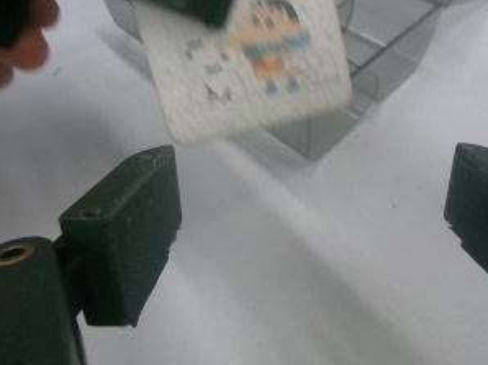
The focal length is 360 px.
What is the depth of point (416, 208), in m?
0.174
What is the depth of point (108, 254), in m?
0.066
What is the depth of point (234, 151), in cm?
19.6
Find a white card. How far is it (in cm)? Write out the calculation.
Pixel: (248, 76)
Edges: (152, 72), (339, 31)
Apparent size = √((339 − 152)² + (72 − 31)²) = 191 px
Physical size ≈ 5.5 cm
Distance = focal length × physical size / apparent size = 360 × 5.5 / 191 = 10.4 cm
